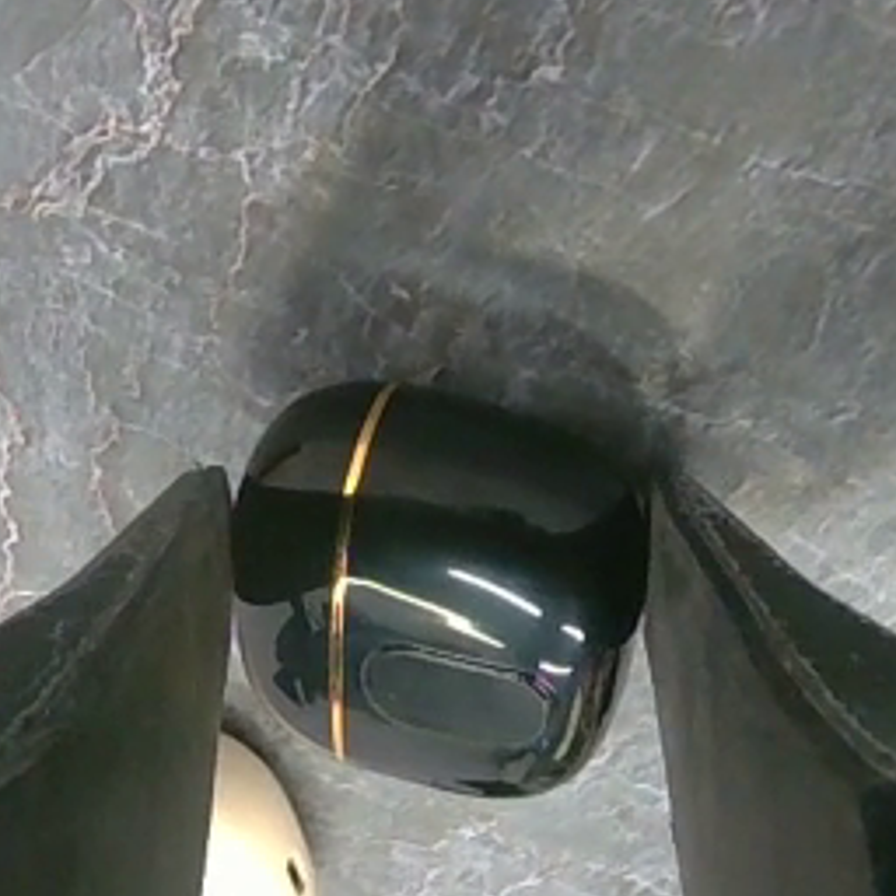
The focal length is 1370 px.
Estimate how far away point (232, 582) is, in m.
0.143
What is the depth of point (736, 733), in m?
0.097
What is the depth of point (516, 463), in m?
0.137
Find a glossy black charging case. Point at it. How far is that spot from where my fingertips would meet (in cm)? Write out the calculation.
Where the fingertips would meet: pixel (444, 501), depth ≈ 14.9 cm
Glossy black charging case: pixel (442, 554), depth ≈ 13.4 cm
Ahead = object depth − fingertip depth = 13.4 − 14.9 = -1.5 cm
Right of the fingertips ≈ 0.0 cm
Down from the fingertips ≈ 0.3 cm
Distance = √(ahead² + right² + down²) = √((-1.5)² + 0.0² + 0.3²) = 1.5 cm
